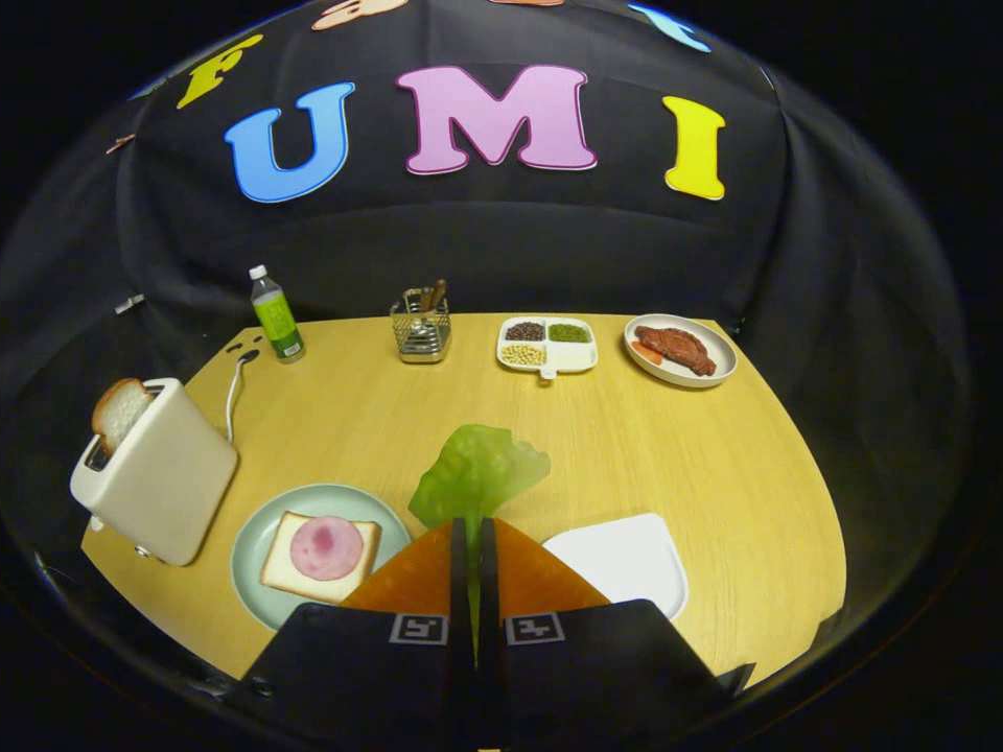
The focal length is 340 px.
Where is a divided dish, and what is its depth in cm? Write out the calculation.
Pixel: (549, 347)
Endpoints: (496, 348), (597, 348)
Apparent span = 597 - 496 = 101 px
Real span ≈ 16.3 cm
Depth = focal length * real span / apparent span = 340 * 16.3 / 101 = 54.9 cm
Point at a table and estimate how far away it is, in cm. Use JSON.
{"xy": [636, 449], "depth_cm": 37.2}
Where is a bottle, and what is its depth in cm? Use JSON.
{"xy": [277, 316], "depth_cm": 55.0}
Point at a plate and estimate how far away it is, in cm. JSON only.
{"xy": [256, 543], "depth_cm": 27.3}
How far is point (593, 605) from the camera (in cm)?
7.4
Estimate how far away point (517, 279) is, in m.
0.70
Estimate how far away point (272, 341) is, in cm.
57.8
